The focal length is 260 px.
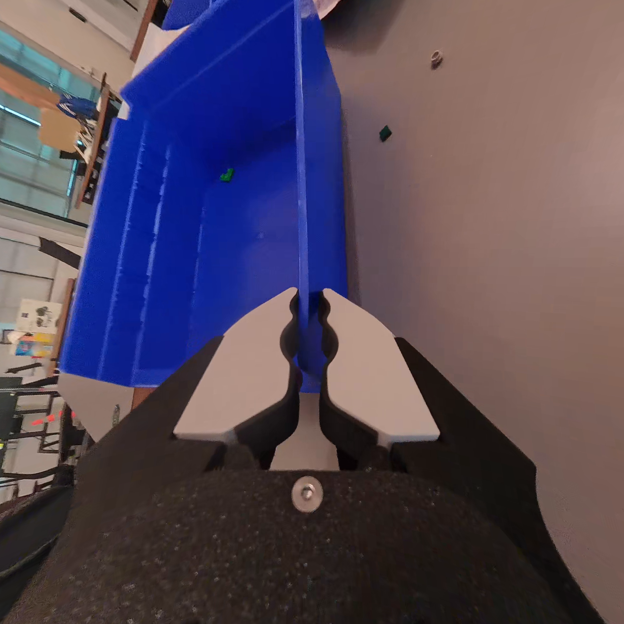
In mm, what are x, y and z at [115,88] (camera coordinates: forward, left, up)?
(4037, 3008, 3420)

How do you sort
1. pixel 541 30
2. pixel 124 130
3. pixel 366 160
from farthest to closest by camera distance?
pixel 124 130 > pixel 366 160 > pixel 541 30

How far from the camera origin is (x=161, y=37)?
0.429 meters

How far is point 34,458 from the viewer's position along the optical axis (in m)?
4.315

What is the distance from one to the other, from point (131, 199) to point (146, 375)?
0.572 feet

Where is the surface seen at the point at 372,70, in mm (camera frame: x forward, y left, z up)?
(237, -54, 217)

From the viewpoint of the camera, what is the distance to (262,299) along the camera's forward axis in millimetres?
251

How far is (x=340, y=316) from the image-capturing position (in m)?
0.106

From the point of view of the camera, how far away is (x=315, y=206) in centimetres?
14.4

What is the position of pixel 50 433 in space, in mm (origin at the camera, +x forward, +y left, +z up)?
(4125, 4081, -1890)

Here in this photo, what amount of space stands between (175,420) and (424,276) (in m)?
0.162

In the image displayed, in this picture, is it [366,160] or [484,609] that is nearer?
[484,609]

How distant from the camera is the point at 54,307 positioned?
6.790 ft

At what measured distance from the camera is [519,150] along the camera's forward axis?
0.149 m

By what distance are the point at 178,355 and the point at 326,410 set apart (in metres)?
0.258

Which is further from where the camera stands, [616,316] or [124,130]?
[124,130]

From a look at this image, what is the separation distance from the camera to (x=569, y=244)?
0.419 feet

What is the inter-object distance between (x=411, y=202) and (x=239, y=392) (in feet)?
0.587

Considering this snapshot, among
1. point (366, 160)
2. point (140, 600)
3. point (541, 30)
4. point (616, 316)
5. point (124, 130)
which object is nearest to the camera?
point (140, 600)

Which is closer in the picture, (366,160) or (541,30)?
(541,30)

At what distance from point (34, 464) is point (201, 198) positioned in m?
6.516

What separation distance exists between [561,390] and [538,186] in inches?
4.11

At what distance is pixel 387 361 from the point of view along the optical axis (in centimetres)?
8.5
